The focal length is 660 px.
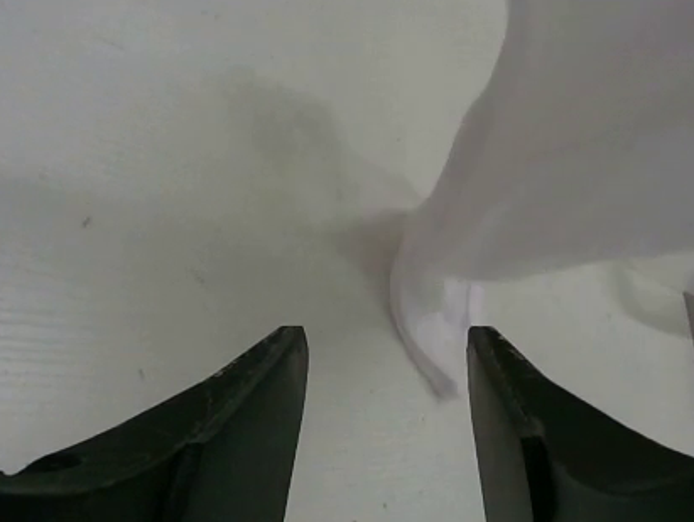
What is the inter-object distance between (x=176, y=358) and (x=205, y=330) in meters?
0.019

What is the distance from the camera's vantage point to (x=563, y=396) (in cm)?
9.7

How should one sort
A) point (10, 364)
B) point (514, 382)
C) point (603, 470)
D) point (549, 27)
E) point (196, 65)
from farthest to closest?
point (196, 65)
point (10, 364)
point (549, 27)
point (514, 382)
point (603, 470)

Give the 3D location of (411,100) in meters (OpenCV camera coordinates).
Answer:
(0.046, -0.112, 0.459)

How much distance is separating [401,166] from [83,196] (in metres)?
0.213

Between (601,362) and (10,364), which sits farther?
(601,362)

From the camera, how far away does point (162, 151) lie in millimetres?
308

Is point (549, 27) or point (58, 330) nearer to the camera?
point (549, 27)

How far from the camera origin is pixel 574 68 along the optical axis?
214 millimetres

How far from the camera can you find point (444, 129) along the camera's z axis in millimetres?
481

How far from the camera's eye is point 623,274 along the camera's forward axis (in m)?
0.648

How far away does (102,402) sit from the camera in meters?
0.259

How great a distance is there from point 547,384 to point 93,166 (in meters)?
0.234

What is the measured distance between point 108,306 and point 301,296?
101mm

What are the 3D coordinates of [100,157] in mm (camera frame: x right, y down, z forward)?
(-103, -43, 286)

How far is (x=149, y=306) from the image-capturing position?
283mm

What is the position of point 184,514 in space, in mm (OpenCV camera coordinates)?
(-19, 29, 77)

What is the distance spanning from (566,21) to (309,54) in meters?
0.212

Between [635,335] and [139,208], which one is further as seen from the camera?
[635,335]

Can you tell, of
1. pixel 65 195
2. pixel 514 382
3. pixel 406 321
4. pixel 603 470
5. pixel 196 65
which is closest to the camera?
pixel 603 470

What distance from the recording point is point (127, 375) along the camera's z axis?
26.8 centimetres

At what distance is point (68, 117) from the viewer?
28.1 cm

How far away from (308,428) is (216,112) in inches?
6.40
